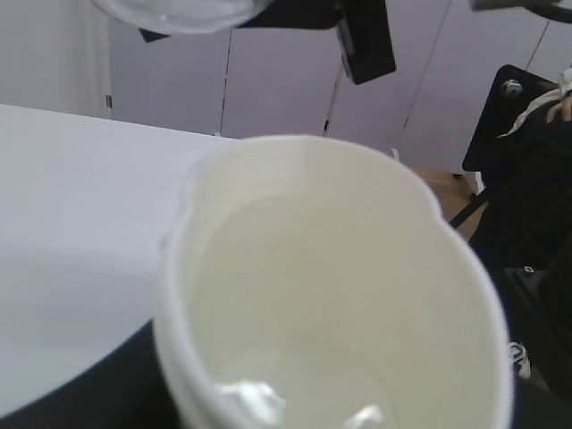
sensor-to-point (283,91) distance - 1.60 metres
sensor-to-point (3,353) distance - 0.23 metres
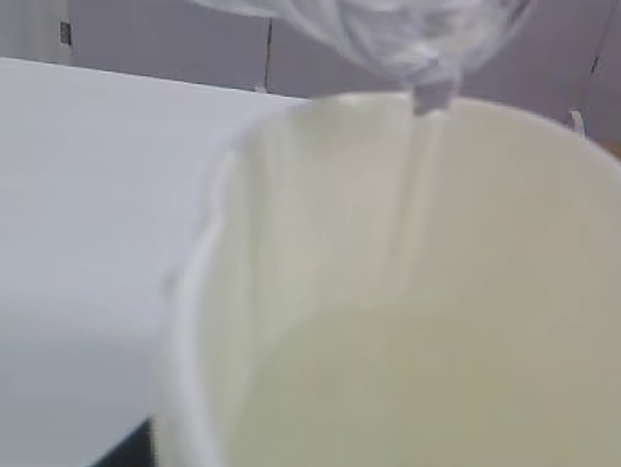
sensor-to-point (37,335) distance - 0.30 metres
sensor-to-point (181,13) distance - 1.54 metres
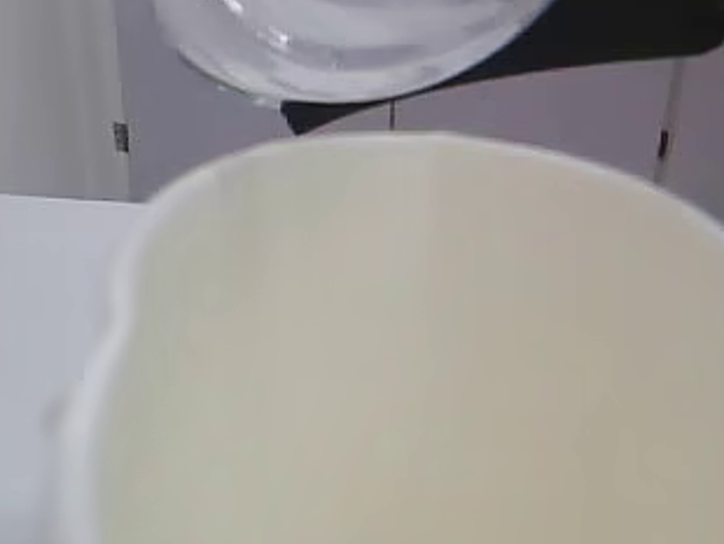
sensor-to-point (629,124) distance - 1.55 metres
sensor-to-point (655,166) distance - 1.59 metres
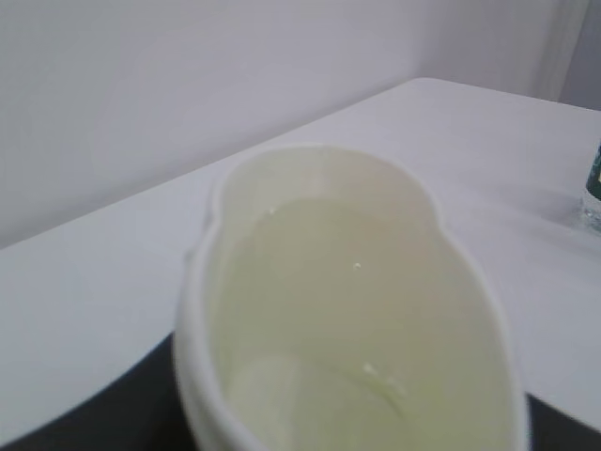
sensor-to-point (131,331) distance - 0.25 metres
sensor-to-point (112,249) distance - 0.32 metres
